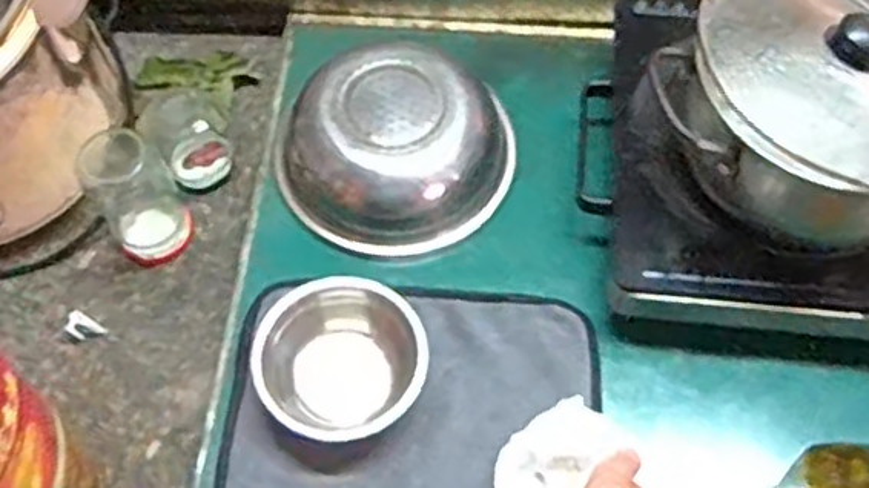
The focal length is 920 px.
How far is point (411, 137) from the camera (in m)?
0.767
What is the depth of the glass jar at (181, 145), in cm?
82.9
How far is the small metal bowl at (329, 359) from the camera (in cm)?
72.1
